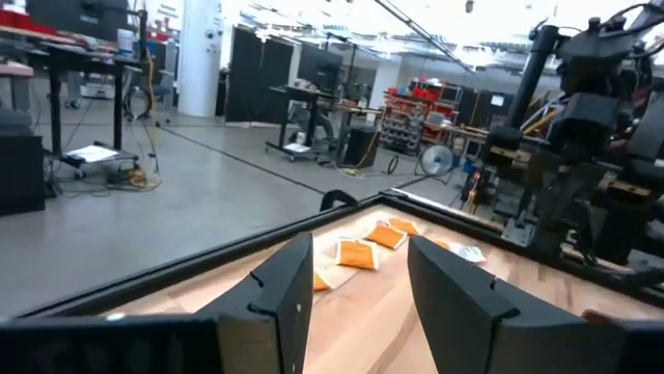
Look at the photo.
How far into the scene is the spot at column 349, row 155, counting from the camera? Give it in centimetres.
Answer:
414.2 cm.
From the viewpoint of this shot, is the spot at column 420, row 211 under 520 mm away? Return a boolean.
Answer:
False
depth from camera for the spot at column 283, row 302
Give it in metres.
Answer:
0.064 m.
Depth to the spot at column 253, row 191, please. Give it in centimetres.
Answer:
295.2 cm.
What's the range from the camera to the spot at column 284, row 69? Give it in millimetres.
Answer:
4688 mm.
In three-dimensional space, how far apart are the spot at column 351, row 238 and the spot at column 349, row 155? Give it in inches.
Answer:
140.8 in.
